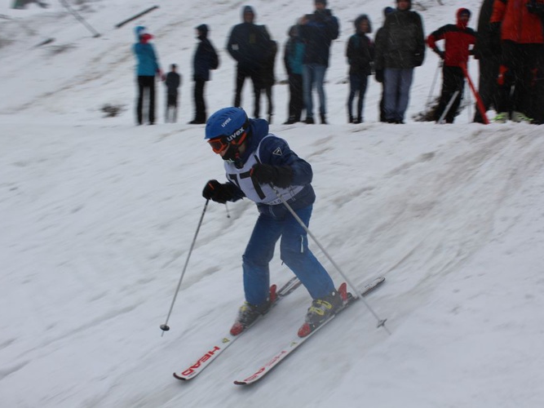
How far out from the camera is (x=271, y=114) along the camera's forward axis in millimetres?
10916

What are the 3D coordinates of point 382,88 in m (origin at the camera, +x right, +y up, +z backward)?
(1.87, 1.94, -9.88)

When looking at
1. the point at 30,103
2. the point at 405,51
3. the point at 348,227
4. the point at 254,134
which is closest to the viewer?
the point at 254,134

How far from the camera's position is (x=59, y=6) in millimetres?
28117

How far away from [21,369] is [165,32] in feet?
64.5

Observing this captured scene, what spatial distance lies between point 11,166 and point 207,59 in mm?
4014

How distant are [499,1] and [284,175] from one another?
5331mm

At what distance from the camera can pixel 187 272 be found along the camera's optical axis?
21.6 ft

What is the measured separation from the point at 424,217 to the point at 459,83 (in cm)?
396

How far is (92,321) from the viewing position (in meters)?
6.05

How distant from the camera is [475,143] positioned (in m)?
7.49

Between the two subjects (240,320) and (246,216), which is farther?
(246,216)

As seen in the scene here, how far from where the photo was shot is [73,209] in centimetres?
869

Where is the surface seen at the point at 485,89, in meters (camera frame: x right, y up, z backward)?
(3.32, 1.78, -9.09)

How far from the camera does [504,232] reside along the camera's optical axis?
4982mm

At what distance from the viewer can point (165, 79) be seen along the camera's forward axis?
1310cm

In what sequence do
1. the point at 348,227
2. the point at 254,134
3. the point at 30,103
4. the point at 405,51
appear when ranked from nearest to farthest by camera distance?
the point at 254,134
the point at 348,227
the point at 405,51
the point at 30,103

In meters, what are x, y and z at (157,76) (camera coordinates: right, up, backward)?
(-2.23, 2.49, -11.52)

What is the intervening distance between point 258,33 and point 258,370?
23.3 ft

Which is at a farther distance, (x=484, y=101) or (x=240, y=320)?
(x=484, y=101)

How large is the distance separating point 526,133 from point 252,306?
423cm

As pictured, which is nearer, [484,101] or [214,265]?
[214,265]

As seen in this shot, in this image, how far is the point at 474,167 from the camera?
675 cm
